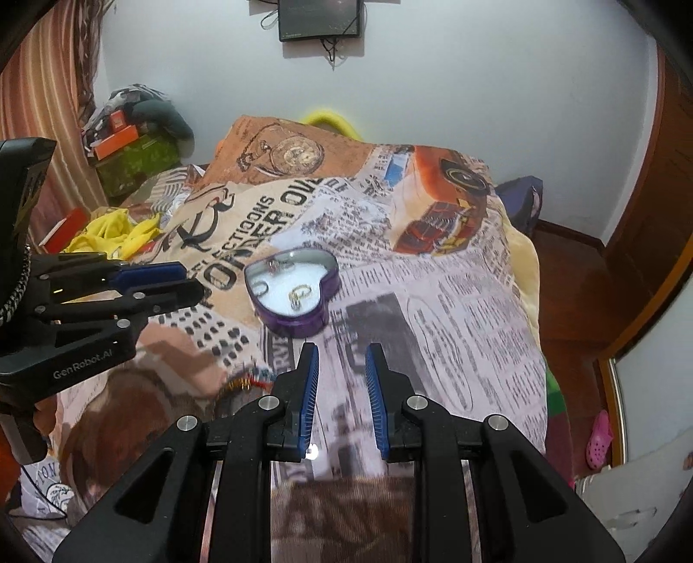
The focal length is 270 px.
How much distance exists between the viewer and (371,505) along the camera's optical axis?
13.4 centimetres

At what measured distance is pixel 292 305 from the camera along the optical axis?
249mm

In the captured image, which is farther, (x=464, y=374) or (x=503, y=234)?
(x=503, y=234)

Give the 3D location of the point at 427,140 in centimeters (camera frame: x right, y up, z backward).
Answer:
(47.0, 77.1, -120.1)

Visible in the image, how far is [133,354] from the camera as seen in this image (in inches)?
3.79

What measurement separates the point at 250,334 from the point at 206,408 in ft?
0.28

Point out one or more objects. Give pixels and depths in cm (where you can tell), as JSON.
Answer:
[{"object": "gold ring", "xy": [299, 295]}, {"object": "purple heart-shaped tin", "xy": [323, 299], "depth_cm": 24.9}, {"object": "pink shoe", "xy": [600, 438]}, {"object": "beaded bracelet", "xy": [247, 383]}, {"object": "printed bedspread", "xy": [455, 303], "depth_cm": 26.6}]

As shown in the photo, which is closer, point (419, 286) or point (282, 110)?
point (419, 286)

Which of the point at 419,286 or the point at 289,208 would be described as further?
the point at 289,208

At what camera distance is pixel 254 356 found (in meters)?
0.23

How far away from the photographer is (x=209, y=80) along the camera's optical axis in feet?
3.52

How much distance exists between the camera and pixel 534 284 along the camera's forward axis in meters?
0.40

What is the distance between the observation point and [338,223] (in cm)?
35.9

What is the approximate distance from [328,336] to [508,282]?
27.4cm

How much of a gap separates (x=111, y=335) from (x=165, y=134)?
181.8cm

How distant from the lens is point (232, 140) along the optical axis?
61.4 cm

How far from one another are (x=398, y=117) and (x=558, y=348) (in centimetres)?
133.5

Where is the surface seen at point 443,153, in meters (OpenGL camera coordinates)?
(0.291, 0.368, -0.633)
